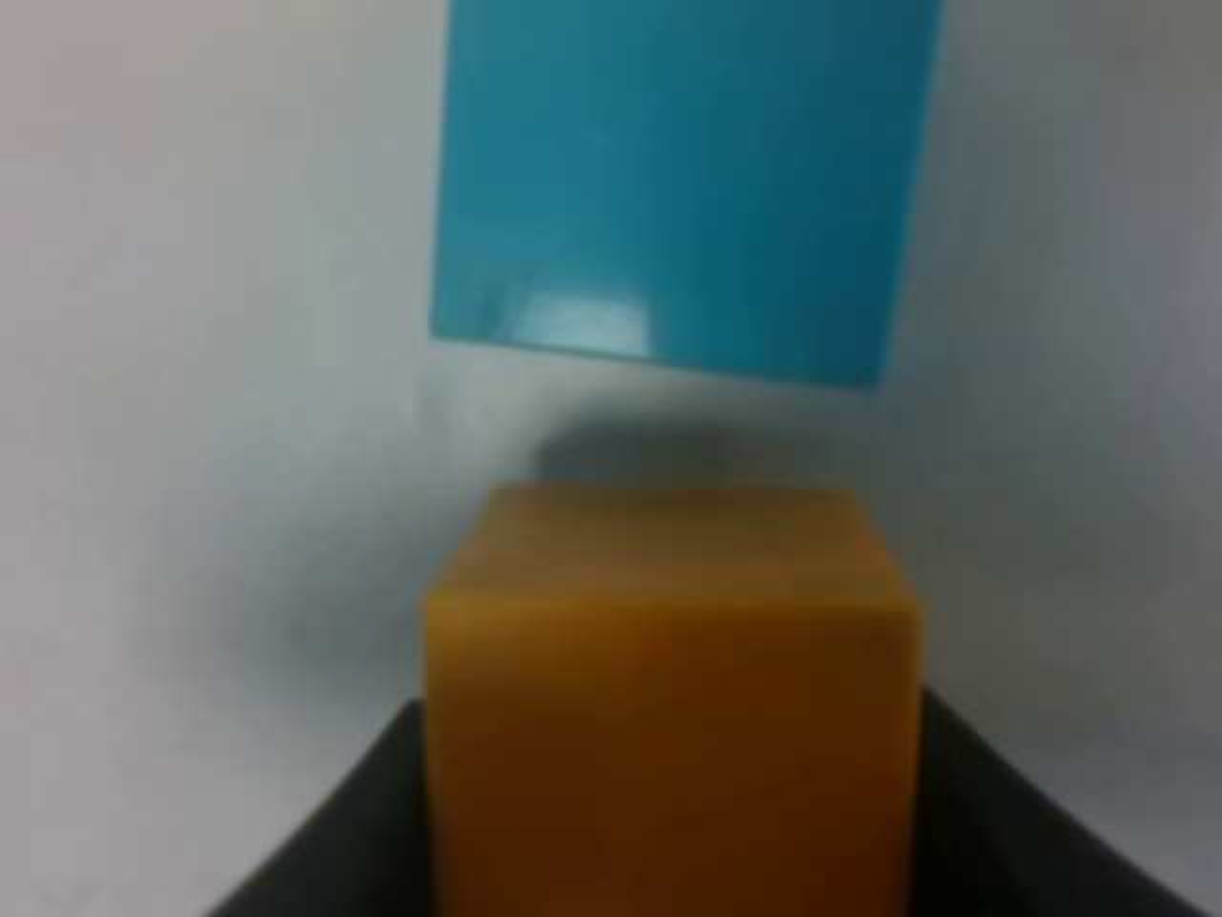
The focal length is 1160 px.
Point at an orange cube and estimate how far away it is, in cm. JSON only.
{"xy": [676, 673], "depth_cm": 10.1}
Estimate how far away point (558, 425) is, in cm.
14.1
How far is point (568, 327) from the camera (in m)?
0.113
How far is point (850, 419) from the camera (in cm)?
13.5
